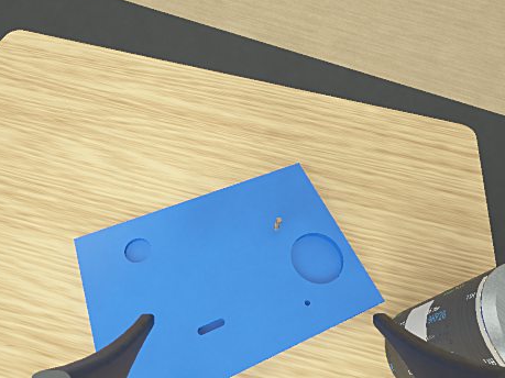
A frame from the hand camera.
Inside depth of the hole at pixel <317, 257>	7 millimetres
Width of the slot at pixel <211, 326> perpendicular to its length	6 millimetres
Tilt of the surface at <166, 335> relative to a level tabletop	0°
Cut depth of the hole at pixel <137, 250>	5 millimetres
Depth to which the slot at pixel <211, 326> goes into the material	7 millimetres
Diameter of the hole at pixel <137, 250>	21 millimetres
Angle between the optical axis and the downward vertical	31°
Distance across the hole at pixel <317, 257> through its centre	44 millimetres
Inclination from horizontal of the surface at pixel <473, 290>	89°
